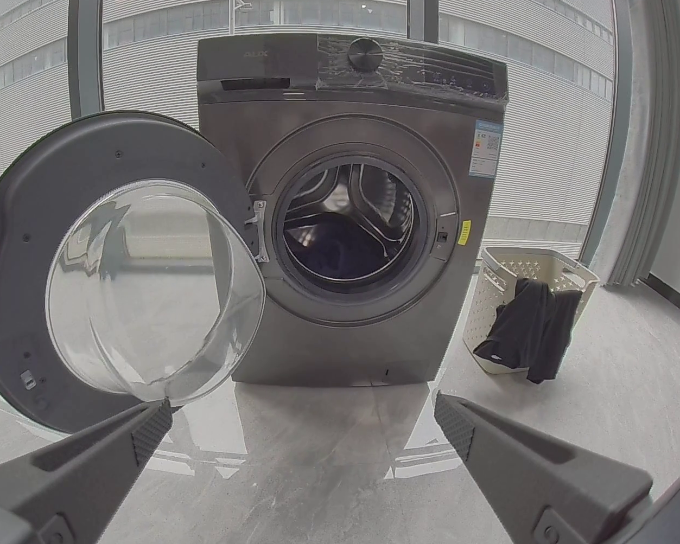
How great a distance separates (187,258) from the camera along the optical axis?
35.0 centimetres

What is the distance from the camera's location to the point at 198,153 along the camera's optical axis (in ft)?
1.08

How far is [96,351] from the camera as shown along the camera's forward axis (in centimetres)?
24.6

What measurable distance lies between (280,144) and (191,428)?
691 mm

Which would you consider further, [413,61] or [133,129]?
[413,61]

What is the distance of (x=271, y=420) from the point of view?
66.0cm

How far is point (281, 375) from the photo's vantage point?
727 millimetres

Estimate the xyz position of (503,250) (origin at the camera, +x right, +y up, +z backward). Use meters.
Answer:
(0.562, 0.068, -0.911)

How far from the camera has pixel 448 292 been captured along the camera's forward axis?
0.65m

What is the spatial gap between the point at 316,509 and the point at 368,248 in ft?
2.05

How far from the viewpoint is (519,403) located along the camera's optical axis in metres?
0.75

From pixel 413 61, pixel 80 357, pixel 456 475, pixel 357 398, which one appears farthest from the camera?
pixel 357 398

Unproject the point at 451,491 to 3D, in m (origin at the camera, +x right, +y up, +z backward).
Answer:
(0.265, -0.490, -0.529)

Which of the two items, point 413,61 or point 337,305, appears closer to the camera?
point 413,61

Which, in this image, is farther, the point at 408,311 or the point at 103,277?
the point at 408,311

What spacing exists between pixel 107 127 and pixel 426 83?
1.591 ft

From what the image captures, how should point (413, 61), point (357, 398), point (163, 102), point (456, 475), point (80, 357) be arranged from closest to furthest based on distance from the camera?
point (80, 357)
point (413, 61)
point (456, 475)
point (357, 398)
point (163, 102)

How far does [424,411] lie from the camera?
28.79 inches

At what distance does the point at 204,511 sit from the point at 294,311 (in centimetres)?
48.1

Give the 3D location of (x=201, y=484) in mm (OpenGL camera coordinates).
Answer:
(-282, -469, -478)

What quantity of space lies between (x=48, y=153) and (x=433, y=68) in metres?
0.57

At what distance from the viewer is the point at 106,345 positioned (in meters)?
0.26

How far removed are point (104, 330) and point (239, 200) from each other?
0.28 m
